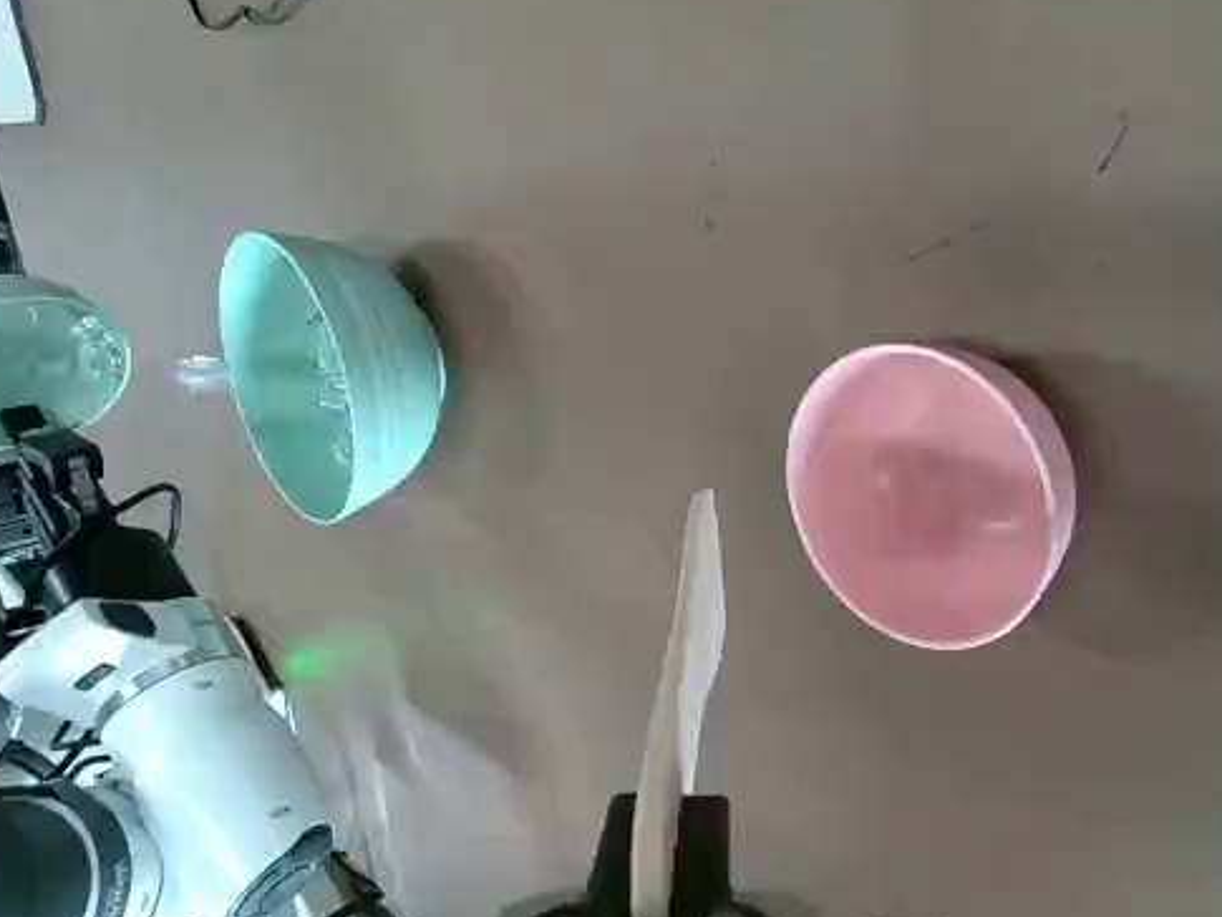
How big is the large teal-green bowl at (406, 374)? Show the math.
Real size ≈ 17.1 cm
Edges: (292, 236), (379, 497)
Size in the image = √((379 - 292)² + (497 - 236)²) = 275 px
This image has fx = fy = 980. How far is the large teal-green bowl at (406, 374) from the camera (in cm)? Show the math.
Depth = focal length · real size / size in the image = 980 · 17.1 / 275 = 60.9 cm
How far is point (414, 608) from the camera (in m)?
0.839
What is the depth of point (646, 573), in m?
0.592
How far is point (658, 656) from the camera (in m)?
0.607
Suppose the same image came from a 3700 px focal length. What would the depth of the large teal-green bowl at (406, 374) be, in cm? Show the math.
Depth = focal length · real size / size in the image = 3700 · 17.1 / 275 = 230.1 cm
